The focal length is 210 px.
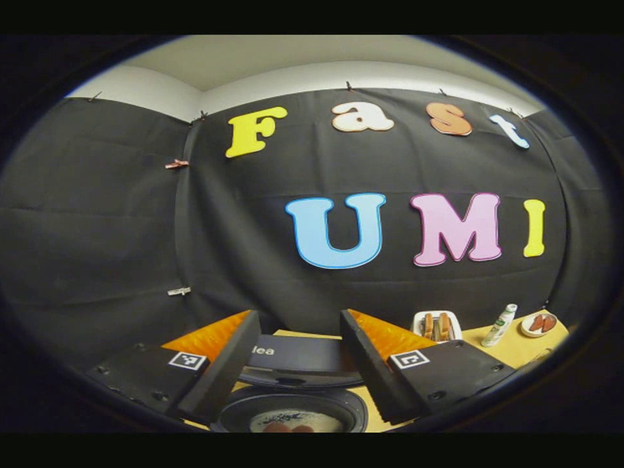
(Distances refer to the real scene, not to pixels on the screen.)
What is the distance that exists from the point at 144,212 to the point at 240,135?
56.0cm

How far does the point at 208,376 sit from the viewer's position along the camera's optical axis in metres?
0.06

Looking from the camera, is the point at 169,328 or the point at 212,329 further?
the point at 169,328

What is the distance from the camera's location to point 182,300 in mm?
821

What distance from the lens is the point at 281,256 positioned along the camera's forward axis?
29.68 inches

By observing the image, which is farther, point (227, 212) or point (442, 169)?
point (227, 212)

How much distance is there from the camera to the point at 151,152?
66.2 cm

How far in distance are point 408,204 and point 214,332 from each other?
699 millimetres

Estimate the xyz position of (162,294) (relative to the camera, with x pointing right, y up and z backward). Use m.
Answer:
(-0.672, -0.308, -0.721)

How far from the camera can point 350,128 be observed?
0.66 meters

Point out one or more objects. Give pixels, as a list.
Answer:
- grey ceiling [272, 55]

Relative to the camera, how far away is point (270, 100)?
2.391 ft

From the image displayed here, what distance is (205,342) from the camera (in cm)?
8.9

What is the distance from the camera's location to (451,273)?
0.63 meters

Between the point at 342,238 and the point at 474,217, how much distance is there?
0.51m

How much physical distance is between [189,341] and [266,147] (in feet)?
2.65

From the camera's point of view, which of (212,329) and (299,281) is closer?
(212,329)

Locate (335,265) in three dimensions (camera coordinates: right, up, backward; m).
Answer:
(0.081, -0.124, -0.712)
